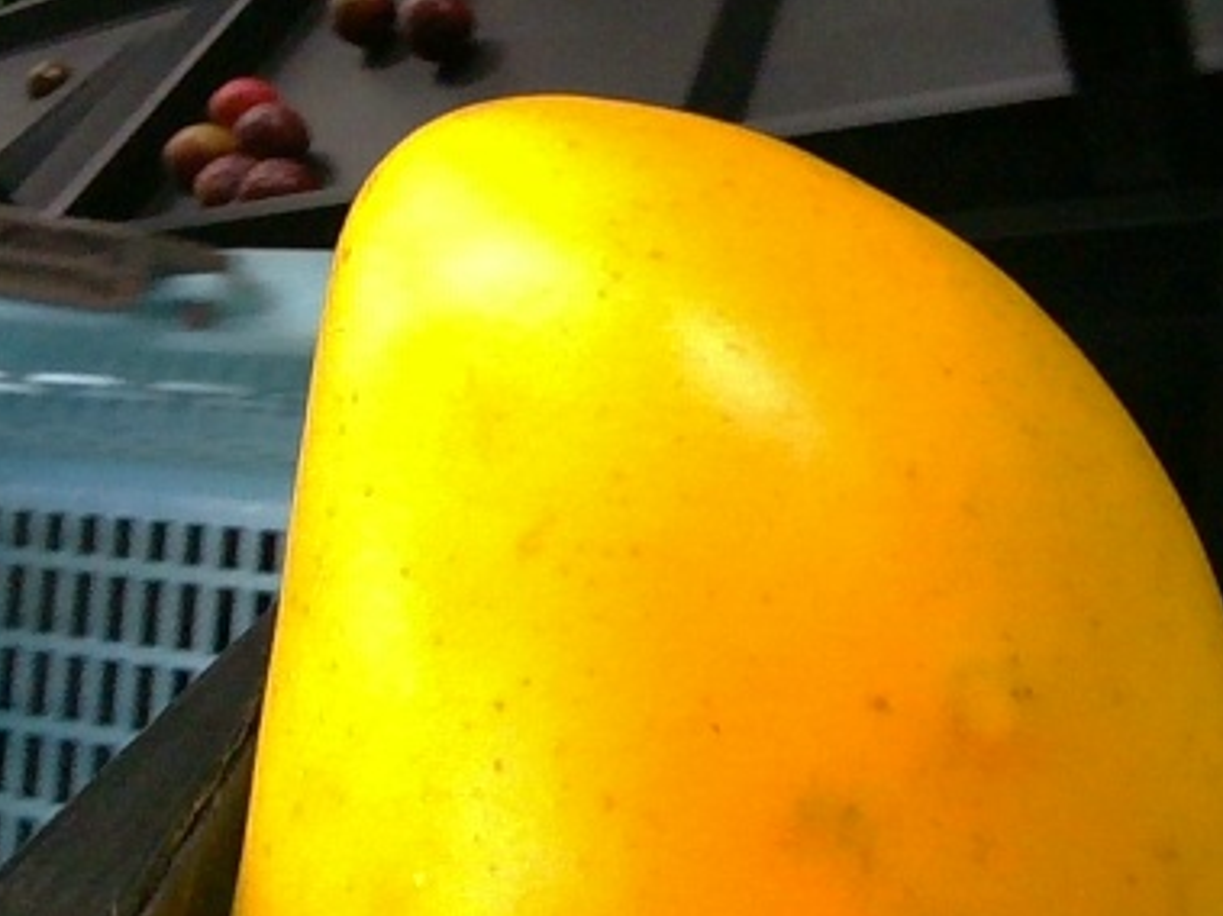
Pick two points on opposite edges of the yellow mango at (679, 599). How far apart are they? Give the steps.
Actual span ≈ 5.3 cm
Edge pixels: (282, 599), (1221, 599)
Span in pixels = 1221 − 282 = 939 px
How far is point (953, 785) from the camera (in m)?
0.061
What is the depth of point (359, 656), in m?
0.067
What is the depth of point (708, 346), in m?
0.068
